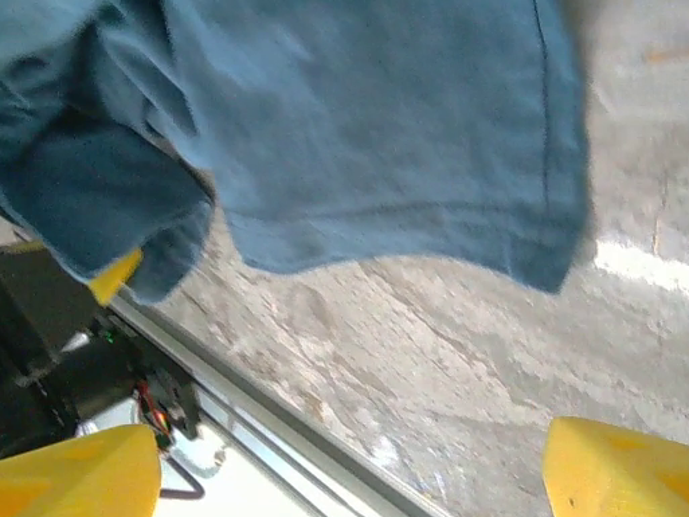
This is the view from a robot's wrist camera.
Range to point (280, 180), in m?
0.169 m
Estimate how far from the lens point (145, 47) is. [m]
0.170 m
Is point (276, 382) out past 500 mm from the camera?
nope
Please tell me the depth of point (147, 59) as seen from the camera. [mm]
179 mm
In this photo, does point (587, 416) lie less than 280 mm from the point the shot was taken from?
yep
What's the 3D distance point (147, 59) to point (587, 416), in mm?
185 mm
